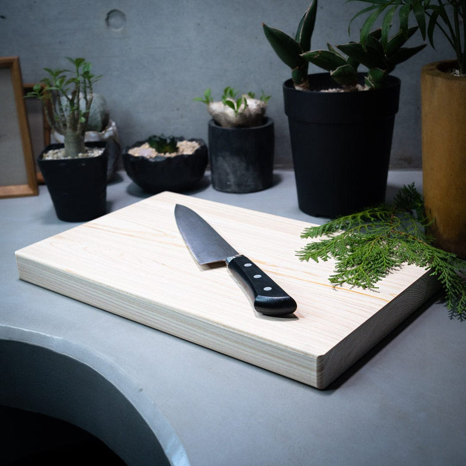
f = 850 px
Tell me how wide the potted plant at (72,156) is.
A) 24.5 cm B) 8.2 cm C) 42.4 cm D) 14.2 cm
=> B) 8.2 cm
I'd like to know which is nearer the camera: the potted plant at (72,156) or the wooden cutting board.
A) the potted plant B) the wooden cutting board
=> B) the wooden cutting board
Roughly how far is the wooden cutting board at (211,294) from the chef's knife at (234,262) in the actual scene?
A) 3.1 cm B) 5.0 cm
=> B) 5.0 cm
